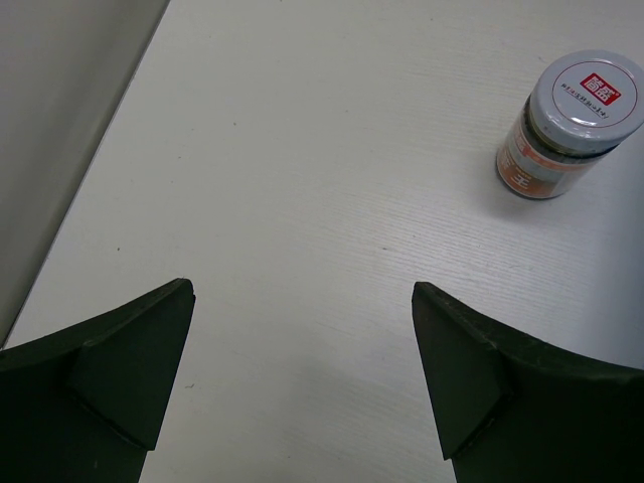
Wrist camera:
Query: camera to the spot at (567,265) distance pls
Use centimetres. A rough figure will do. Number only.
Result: 29
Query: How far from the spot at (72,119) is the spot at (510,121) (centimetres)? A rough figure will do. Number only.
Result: 43
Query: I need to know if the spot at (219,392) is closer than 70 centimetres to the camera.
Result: yes
